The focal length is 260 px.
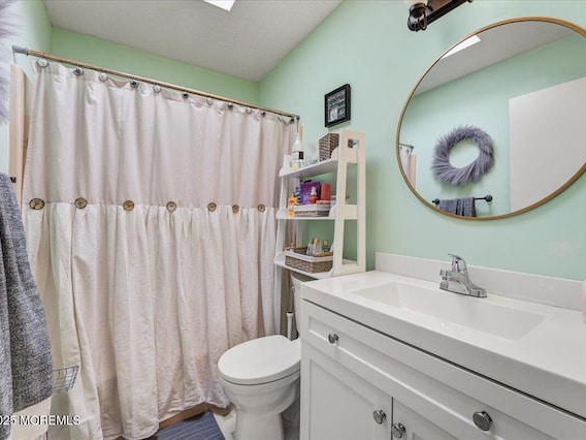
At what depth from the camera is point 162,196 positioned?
62.5 inches

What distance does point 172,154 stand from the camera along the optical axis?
1.62 metres

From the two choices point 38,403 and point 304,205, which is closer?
point 38,403

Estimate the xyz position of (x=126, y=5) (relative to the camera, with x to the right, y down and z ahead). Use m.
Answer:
(-1.02, -1.32, 1.65)

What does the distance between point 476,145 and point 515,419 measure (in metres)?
0.89

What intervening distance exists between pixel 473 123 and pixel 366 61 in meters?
0.73

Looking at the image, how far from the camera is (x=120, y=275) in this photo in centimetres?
142

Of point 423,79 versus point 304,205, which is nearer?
point 423,79

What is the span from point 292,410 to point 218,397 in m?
0.50

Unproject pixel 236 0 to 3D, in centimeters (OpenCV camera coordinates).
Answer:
(-33, -131, 156)

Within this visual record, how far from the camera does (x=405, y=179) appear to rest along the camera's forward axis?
47.1 inches

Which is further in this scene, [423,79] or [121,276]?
[121,276]

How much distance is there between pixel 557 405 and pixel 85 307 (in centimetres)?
181

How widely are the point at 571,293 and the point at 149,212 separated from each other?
74.6 inches

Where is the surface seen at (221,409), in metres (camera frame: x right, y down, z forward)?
(-0.45, 1.21, 1.66)

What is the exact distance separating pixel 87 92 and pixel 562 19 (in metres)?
2.03

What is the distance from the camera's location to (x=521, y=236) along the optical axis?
2.77 ft

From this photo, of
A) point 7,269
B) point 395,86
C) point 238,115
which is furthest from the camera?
point 238,115

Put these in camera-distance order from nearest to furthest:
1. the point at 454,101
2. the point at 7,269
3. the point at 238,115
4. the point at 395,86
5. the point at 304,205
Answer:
the point at 7,269, the point at 454,101, the point at 395,86, the point at 304,205, the point at 238,115

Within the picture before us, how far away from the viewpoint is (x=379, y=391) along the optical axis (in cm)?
75

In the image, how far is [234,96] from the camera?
97.2 inches

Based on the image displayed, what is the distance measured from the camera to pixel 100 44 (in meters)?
2.01

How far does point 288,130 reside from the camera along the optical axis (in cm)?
198
